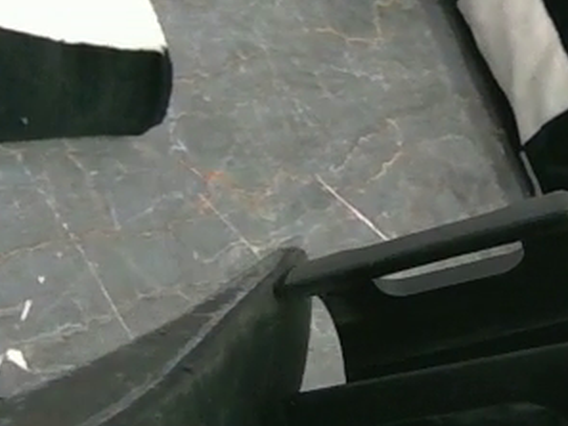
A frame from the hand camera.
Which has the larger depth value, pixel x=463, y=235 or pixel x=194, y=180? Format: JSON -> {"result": "pixel x=194, y=180"}
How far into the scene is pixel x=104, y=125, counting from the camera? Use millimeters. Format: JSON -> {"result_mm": 350}
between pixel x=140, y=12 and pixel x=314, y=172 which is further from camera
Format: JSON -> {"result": "pixel x=314, y=172"}
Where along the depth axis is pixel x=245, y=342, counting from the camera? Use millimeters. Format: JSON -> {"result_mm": 116}
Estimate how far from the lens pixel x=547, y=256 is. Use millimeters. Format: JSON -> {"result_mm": 126}
